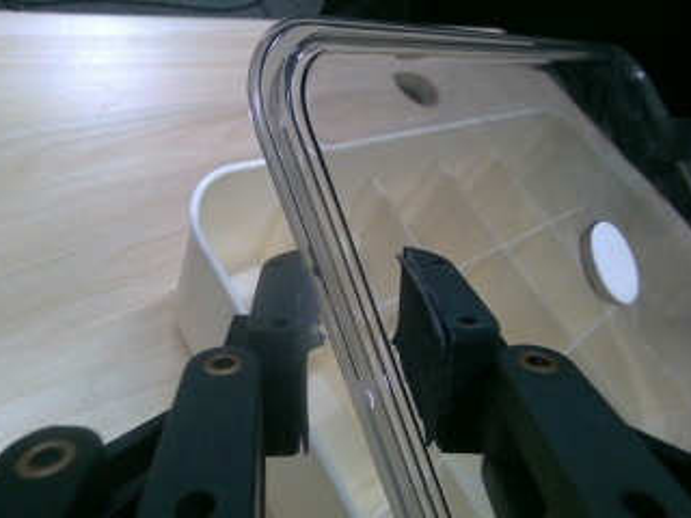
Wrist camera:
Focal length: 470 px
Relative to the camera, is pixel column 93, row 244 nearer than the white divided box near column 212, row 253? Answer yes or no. No.
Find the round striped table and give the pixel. Not in view.
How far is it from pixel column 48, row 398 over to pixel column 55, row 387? Roughly 5 mm.
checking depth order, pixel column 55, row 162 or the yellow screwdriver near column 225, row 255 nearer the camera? Not in this picture.
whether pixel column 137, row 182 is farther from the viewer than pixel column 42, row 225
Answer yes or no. Yes.
